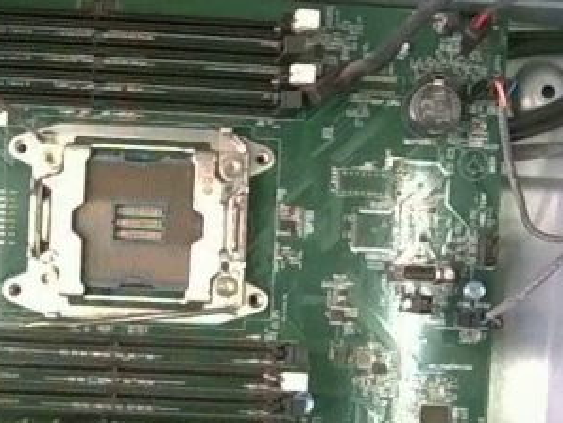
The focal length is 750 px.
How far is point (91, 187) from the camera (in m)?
0.289
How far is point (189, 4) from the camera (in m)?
0.291
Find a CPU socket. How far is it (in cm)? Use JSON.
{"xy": [136, 206], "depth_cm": 29.0}
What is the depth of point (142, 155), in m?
0.290
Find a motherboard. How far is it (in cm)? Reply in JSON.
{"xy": [106, 291], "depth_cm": 28.8}
